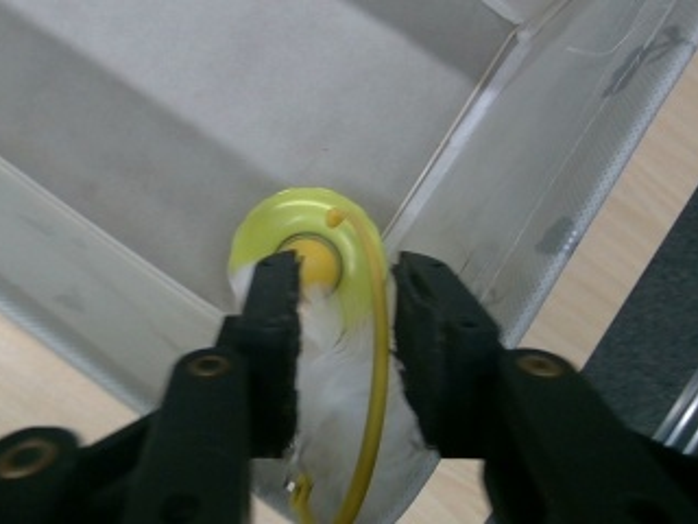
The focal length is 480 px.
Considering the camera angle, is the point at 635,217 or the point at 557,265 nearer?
the point at 557,265

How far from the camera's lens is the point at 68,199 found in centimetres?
28.8

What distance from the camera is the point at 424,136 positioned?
314mm

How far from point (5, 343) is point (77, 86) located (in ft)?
0.567

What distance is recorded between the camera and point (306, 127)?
1.002 ft

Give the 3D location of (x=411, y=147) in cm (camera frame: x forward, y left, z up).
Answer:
(31.3, -4.0, 7.5)

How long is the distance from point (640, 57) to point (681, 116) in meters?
0.243

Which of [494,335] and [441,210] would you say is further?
[441,210]

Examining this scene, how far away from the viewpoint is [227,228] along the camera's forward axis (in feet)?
0.987

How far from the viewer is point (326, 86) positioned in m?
0.307

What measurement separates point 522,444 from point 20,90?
1.139 feet

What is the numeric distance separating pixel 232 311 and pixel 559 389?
0.254m

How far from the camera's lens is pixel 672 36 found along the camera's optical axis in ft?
0.428

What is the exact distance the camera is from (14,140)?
28.3 cm

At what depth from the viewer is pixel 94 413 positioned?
293 millimetres

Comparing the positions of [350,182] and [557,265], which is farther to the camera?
[350,182]

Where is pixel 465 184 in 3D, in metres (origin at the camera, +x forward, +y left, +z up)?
(0.251, -0.060, 0.040)
